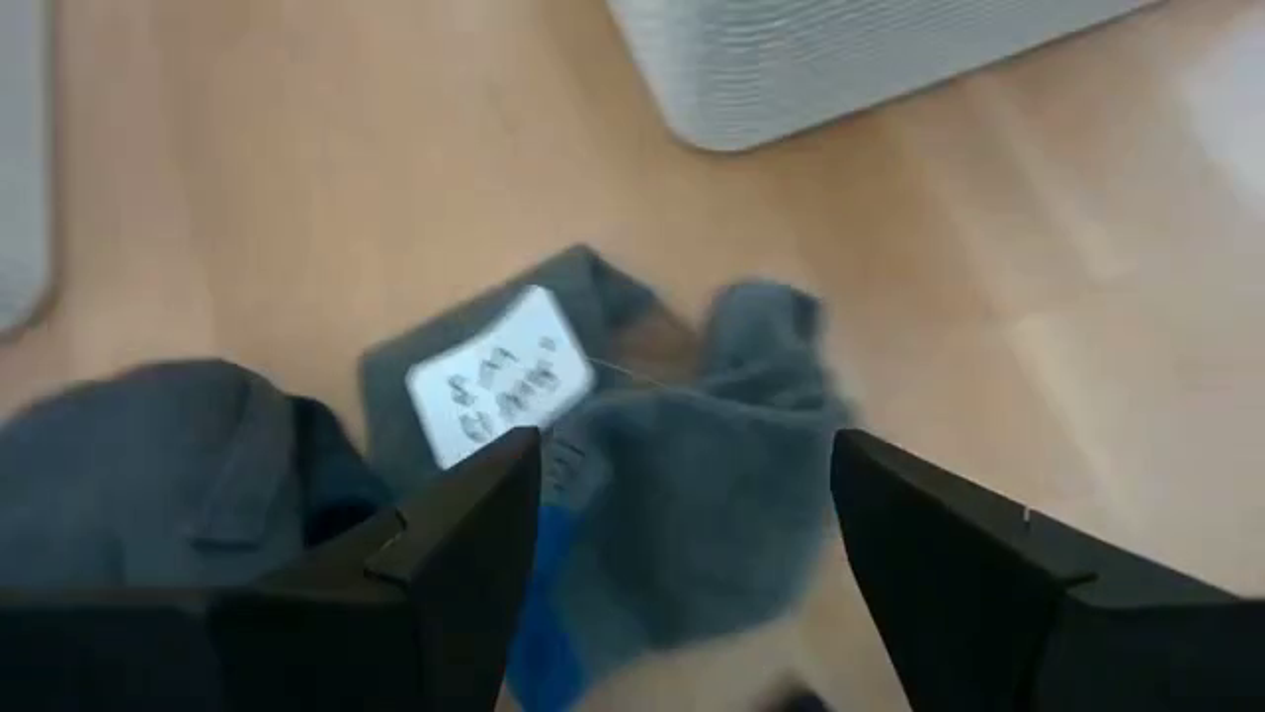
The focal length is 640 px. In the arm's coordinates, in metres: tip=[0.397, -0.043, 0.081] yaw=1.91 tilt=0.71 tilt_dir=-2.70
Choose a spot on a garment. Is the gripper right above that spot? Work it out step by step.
Garment: at (686, 461)
Where the gripper would land: (697, 515)
Gap right in the image ≈ -0.002 m
Gap up in the image ≈ 0.015 m
Image right, in the arm's axes = (cos(yaw), sin(yaw)) = (cos(1.91), sin(1.91)) = (-0.333, 0.943)
Image up, in the arm's axes = (-sin(yaw), cos(yaw)) = (-0.943, -0.333)
Move = gap right * image right + gap up * image up = -0.002 * (-0.333, 0.943) + 0.015 * (-0.943, -0.333) = (-0.013, -0.007) m
Goal = tip + move = (0.397, -0.043) + (-0.013, -0.007) = (0.384, -0.050) m
Length of the move = sqrt((-0.013)^2 + (-0.007)^2) = 0.015 m
Lined up (within 0.02 m)? 0.015 < 0.02, so yes
